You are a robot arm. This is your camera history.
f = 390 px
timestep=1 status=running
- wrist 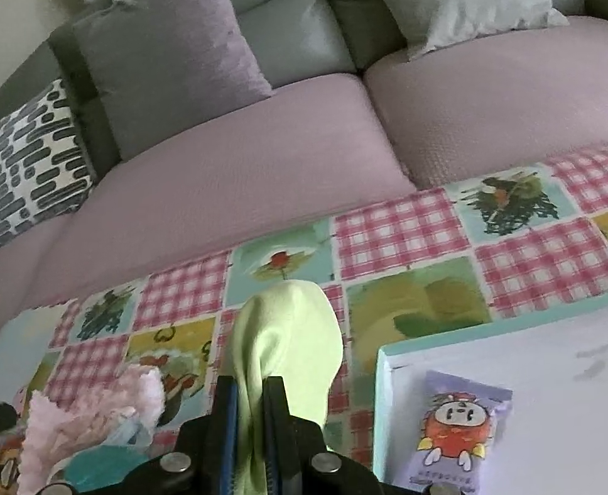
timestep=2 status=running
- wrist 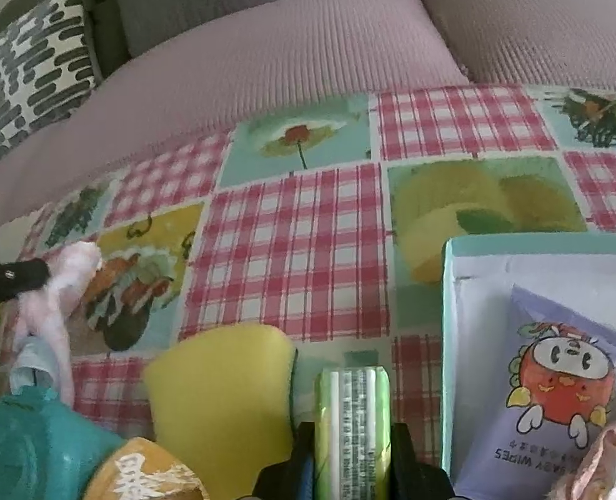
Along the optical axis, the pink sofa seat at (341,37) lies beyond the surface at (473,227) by 233 mm.
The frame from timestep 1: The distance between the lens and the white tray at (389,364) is 260 mm.
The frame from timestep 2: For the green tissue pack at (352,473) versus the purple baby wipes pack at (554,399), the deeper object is the purple baby wipes pack.
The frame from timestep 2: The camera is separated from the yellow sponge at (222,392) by 151 mm.
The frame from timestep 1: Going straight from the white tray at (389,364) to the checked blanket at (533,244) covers 169 mm.
